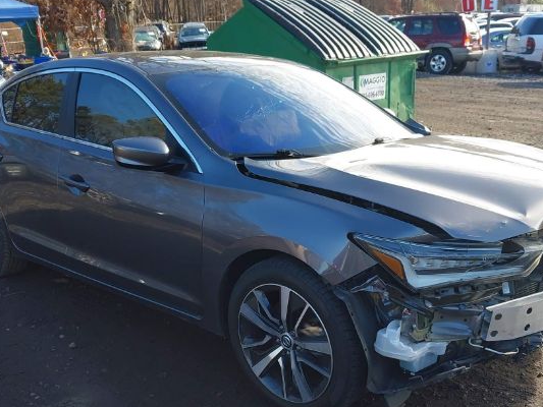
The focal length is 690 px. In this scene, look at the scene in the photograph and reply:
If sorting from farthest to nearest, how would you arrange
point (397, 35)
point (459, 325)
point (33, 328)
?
point (397, 35)
point (33, 328)
point (459, 325)

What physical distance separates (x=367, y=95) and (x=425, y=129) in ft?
12.4

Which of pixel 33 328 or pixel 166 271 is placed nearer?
pixel 166 271

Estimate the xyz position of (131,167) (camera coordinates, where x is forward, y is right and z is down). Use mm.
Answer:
(3718, -742, -190)

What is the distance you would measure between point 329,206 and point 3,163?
9.18 feet

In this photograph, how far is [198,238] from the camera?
11.7 ft

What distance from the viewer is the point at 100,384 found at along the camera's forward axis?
3752mm

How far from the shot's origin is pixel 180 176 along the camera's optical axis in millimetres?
3687

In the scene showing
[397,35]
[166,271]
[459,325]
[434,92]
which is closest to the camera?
[459,325]

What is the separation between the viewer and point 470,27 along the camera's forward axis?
72.4 feet

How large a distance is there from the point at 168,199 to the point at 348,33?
529cm

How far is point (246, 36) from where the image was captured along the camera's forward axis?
8481 mm

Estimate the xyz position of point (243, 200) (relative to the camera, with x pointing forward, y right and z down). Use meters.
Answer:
(3.39, -0.13, -0.01)

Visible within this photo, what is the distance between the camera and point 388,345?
112 inches

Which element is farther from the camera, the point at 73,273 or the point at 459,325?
the point at 73,273

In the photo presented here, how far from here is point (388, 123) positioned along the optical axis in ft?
15.1

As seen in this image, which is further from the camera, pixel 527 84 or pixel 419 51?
pixel 527 84

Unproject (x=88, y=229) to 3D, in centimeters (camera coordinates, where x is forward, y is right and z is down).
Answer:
(424, -112, 16)

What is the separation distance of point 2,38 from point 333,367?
29344mm

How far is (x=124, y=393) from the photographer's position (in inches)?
143

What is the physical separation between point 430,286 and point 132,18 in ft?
40.9

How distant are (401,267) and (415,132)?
195 cm

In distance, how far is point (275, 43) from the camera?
817 centimetres
